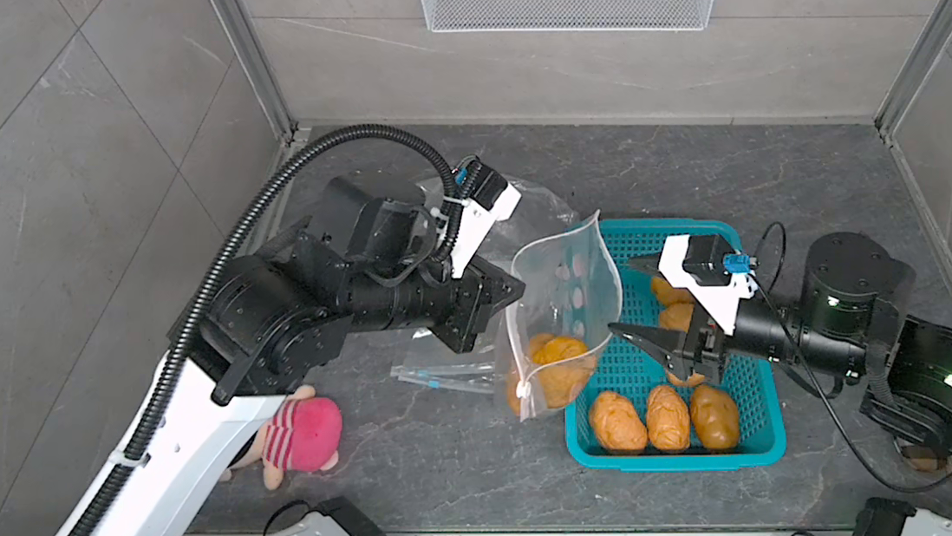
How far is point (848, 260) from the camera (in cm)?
44.7
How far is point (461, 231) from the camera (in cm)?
49.0
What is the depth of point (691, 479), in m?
0.824
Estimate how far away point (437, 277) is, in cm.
50.3
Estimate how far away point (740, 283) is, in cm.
47.1
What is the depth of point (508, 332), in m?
0.602
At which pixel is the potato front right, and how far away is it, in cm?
(714, 415), 82.5 cm
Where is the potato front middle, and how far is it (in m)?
(667, 420), 0.815 m
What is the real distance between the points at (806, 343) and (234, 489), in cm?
74.4
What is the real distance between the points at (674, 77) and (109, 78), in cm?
87.5
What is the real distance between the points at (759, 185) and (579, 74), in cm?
38.7
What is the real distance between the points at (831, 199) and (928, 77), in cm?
29.5
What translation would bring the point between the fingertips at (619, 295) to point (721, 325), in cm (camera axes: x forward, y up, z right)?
-7.2, -1.1, 7.5
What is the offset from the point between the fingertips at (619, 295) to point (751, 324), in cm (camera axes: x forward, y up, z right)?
-6.6, -1.2, 10.0
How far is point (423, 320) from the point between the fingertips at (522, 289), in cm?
12.6
